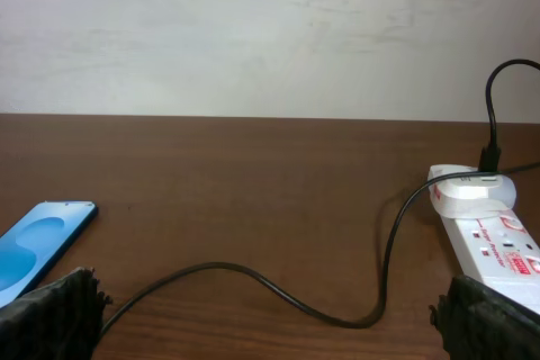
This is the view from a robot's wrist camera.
How far do the fingertips need to slide left or right to match up with the phone at (12, 264)? Give it in inches. Roughly is fine. left: 9
Camera-to-phone at (12, 264) range? Give it in inches. Roughly is fine. Just the number. 13
